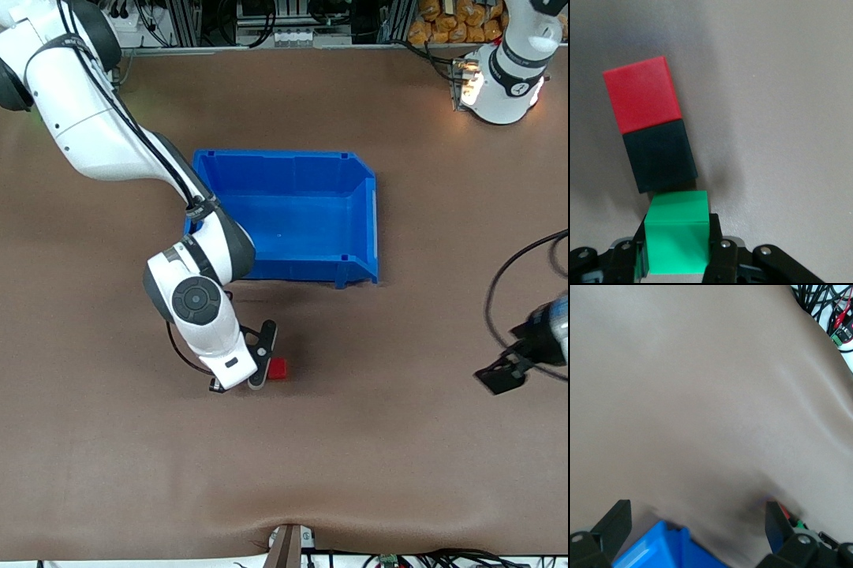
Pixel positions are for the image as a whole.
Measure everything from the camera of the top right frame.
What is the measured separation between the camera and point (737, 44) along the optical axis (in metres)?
0.163

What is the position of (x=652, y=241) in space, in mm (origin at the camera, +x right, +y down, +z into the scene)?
(-31, 54, 119)

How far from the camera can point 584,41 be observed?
14.8cm

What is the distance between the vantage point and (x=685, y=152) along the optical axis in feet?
0.412

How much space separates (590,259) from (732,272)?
2.59 inches

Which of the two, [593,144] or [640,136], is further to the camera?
[593,144]

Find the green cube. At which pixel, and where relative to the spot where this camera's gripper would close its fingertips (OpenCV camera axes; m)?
(679,236), offset (0.005, -0.010, -0.043)

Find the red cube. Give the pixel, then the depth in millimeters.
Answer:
(642, 92), 120 millimeters

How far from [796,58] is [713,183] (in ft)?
0.360

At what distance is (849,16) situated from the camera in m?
0.173

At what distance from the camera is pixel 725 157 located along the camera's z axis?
0.551 ft

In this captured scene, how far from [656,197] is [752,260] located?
0.070 metres

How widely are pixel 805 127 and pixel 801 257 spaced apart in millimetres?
102

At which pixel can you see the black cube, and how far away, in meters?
(661, 154), 0.124 meters

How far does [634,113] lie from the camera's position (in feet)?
0.394

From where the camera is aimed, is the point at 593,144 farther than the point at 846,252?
No

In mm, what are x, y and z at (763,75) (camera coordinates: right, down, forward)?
(37, -48, 167)

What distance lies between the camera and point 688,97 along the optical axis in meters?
0.161

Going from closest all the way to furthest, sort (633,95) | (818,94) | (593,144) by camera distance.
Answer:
(633,95), (593,144), (818,94)

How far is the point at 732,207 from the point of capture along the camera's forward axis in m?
0.171
